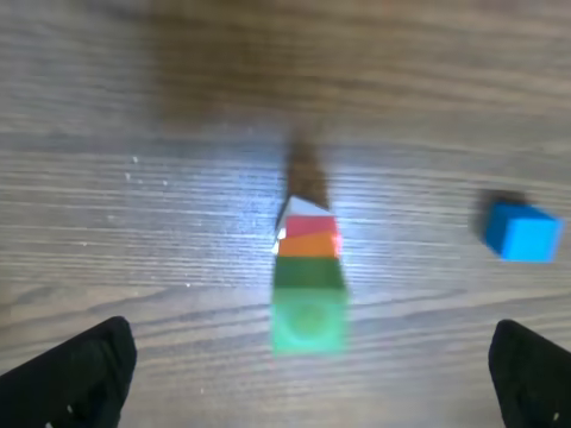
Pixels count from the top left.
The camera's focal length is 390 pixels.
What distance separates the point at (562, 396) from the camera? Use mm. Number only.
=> 65
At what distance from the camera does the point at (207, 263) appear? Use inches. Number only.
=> 9.5
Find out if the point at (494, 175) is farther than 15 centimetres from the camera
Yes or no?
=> Yes
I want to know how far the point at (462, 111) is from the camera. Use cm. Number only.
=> 20.8
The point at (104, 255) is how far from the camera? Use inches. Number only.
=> 9.5
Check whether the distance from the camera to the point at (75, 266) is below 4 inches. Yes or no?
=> No
